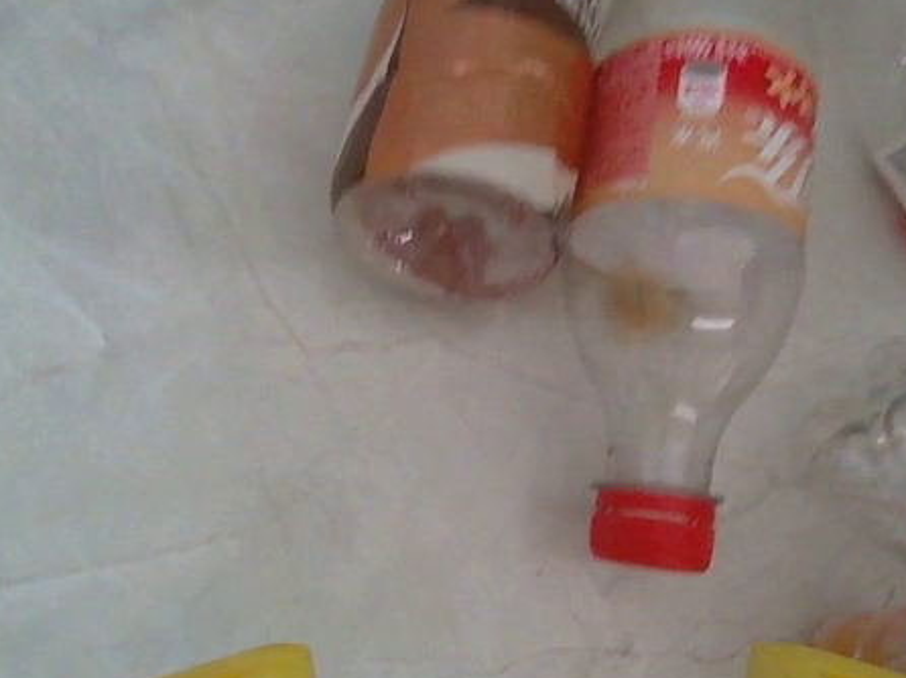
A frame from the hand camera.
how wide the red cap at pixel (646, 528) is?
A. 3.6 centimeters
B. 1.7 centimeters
B. 1.7 centimeters

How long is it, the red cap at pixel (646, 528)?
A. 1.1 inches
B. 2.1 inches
A. 1.1 inches

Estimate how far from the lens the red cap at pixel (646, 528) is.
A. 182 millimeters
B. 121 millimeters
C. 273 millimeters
A. 182 millimeters

